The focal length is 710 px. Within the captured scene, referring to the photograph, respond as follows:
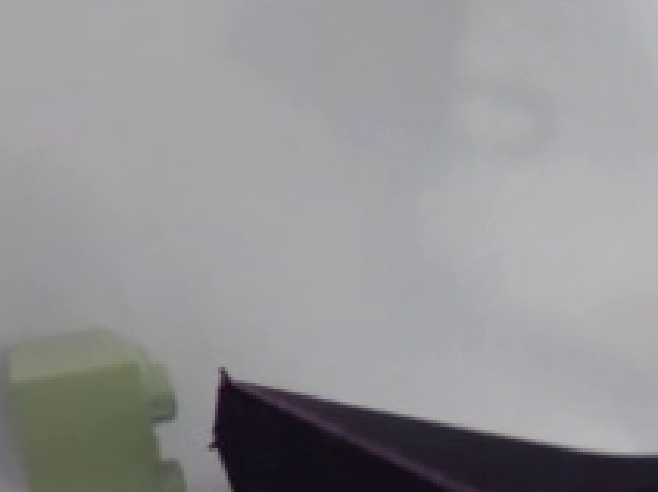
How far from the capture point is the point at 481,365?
0.16 m

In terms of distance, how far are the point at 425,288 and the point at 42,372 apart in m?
0.09

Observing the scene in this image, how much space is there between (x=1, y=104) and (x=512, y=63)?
4.59 inches

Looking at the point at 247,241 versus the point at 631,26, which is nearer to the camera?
the point at 247,241

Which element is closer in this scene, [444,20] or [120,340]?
[120,340]

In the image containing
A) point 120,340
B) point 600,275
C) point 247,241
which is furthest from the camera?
point 600,275

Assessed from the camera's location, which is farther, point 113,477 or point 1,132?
point 1,132

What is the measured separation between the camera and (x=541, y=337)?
0.553 feet

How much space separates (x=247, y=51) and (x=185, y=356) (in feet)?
0.20

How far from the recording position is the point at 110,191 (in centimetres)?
12.4

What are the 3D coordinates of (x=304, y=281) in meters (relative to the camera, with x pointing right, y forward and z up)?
(-0.005, 0.141, -0.007)

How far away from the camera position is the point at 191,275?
13.1cm

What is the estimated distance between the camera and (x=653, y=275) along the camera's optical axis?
188 mm

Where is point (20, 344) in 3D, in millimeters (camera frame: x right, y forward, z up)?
(-53, 115, -18)

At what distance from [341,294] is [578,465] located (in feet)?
0.27

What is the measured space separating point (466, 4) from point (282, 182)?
64 millimetres

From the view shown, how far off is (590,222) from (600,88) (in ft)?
0.11

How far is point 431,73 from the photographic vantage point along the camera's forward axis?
154 mm

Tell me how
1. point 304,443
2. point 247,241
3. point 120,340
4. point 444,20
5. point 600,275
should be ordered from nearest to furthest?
point 304,443, point 120,340, point 247,241, point 444,20, point 600,275

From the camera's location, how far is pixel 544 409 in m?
0.17

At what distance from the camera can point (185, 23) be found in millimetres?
130

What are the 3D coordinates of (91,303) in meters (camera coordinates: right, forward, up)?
(-0.043, 0.123, -0.011)

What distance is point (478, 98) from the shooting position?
159 millimetres
